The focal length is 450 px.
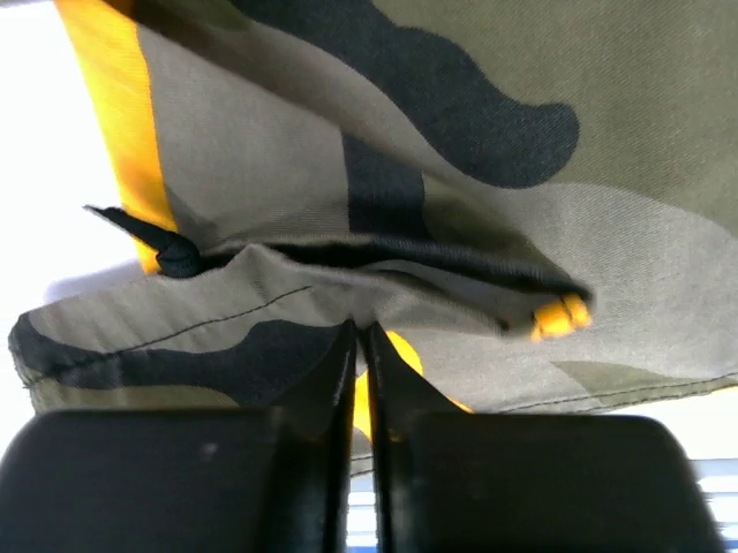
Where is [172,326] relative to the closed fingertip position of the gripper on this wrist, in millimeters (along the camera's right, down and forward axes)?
(-63, -2, 2)

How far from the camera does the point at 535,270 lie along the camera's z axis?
0.430 ft

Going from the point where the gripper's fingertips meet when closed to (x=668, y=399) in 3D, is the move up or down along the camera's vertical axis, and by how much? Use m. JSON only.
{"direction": "down", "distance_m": 0.027}

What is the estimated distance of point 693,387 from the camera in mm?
162

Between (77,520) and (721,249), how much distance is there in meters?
0.15

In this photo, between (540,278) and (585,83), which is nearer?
(585,83)

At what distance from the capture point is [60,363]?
158 mm

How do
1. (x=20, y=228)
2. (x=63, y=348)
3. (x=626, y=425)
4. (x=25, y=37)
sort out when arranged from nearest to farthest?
(x=626, y=425) → (x=25, y=37) → (x=20, y=228) → (x=63, y=348)

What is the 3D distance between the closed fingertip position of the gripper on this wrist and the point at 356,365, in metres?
0.01

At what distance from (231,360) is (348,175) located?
8.3cm

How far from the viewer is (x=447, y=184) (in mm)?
118

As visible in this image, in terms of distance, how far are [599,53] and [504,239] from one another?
0.164 feet

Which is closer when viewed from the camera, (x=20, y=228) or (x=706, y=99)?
(x=706, y=99)

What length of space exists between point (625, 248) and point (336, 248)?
81 mm

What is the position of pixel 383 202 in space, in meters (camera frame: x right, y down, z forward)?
(0.004, -0.021, 0.122)

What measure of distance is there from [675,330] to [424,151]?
0.325 feet

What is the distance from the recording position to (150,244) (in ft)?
0.42

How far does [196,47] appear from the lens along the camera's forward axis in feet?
0.31

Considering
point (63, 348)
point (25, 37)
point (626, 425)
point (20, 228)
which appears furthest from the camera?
point (63, 348)

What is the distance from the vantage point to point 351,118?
10.8 cm

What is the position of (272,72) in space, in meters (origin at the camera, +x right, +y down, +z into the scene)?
(-0.022, -0.046, 0.101)

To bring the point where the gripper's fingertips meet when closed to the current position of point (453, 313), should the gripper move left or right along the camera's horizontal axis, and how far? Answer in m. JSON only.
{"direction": "right", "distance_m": 0.029}

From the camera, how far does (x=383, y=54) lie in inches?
3.92

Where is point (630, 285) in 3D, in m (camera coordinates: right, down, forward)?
(0.076, 0.002, 0.131)

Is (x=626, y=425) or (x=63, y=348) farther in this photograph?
(x=63, y=348)

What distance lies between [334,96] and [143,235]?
0.220 ft

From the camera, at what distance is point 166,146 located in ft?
0.36
